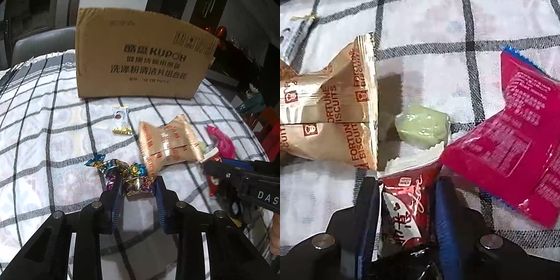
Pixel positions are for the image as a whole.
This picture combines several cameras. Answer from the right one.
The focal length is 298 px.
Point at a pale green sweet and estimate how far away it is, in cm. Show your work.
Pixel: (421, 128)
Edge pixels: (395, 119), (449, 135)
Apparent size = √((449 − 395)² + (135 − 119)²) = 56 px
True size ≈ 2.8 cm
Distance = focal length × true size / apparent size = 298 × 2.8 / 56 = 14.9 cm
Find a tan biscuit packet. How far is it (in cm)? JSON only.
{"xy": [315, 116], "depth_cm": 13.1}
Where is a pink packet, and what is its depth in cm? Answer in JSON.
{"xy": [522, 144], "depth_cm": 11.1}
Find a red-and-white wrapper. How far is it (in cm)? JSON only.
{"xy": [404, 207], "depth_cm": 10.8}
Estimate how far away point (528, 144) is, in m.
0.11
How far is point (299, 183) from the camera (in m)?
0.15
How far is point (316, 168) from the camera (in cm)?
15.4
